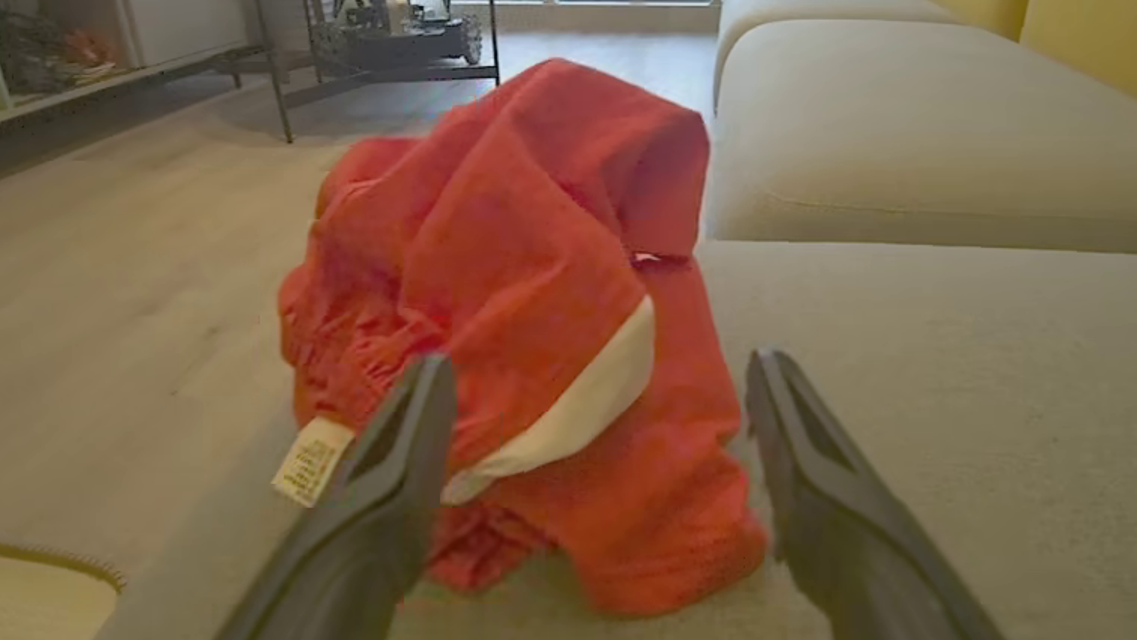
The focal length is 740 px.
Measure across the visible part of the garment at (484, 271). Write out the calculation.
True size ≈ 17.3 cm
Edges: (460, 107), (527, 559)
Apparent size = sqrt((527 - 460)^2 + (559 - 107)^2) = 457 px
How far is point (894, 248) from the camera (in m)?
0.483
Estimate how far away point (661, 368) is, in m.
0.292
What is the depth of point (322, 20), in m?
2.532
